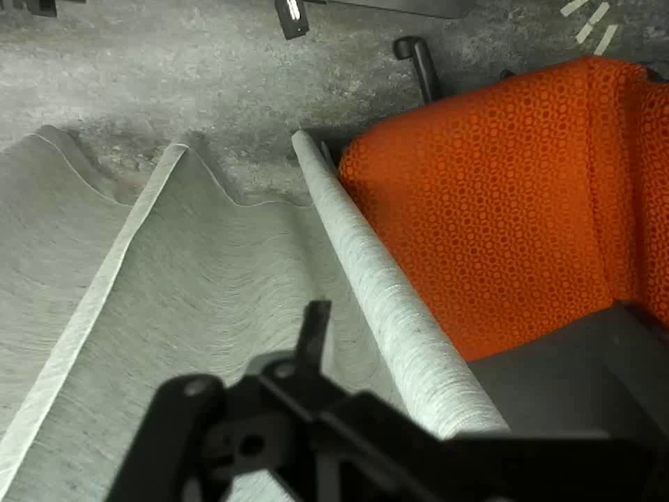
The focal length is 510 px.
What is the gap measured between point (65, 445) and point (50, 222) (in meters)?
0.575

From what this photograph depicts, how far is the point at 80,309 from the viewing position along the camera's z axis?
1.541 feet

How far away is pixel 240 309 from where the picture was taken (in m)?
0.658

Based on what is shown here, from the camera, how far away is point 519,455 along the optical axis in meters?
0.089

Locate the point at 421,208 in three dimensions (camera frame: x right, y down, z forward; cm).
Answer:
(13.3, -6.4, 76.9)

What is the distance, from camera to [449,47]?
1065mm

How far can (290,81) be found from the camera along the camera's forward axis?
1.066 metres

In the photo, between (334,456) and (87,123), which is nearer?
(334,456)

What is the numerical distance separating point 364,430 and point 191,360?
48.4 cm

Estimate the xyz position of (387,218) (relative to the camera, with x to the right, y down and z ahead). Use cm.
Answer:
(8.2, -4.9, 77.2)

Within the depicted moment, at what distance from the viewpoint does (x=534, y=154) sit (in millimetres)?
743

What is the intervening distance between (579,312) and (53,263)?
84.3cm

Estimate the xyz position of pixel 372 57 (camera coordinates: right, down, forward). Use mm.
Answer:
(80, -403, 1061)

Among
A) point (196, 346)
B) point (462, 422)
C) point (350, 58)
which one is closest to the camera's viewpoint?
point (462, 422)

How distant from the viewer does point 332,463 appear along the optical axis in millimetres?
95

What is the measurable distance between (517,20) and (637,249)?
58.2cm

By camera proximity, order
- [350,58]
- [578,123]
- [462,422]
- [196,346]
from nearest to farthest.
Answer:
[462,422] → [196,346] → [578,123] → [350,58]

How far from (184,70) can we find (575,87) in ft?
2.392

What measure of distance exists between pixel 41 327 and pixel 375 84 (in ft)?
2.516

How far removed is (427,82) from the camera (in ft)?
3.433

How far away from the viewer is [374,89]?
109.1 centimetres

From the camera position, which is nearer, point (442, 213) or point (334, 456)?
point (334, 456)

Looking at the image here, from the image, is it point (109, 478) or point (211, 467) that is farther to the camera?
point (109, 478)
